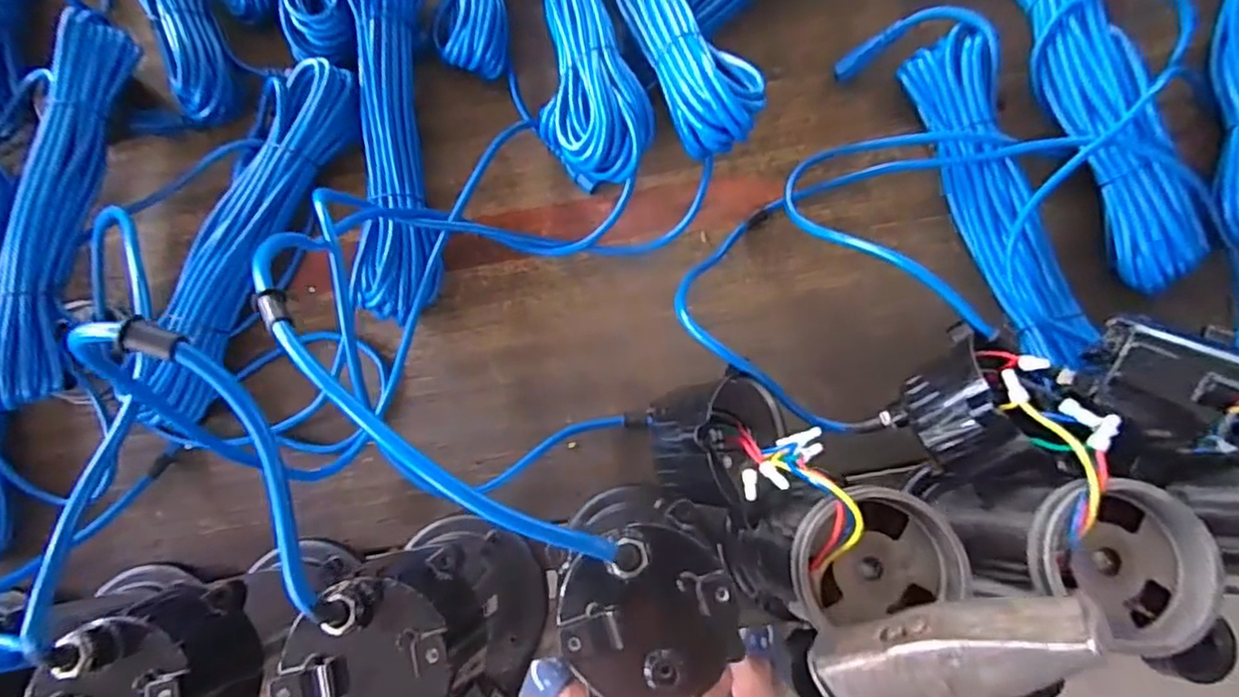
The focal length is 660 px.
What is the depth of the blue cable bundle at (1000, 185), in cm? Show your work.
Endpoints: (955, 24), (1073, 368)
Actual size ~ 30.6 cm
Size in pixels = sqrt((1073 - 955)**2 + (368 - 24)**2) = 364 px
Depth = focal length * actual size / size in pixels = 660 * 30.6 / 364 = 55.5 cm
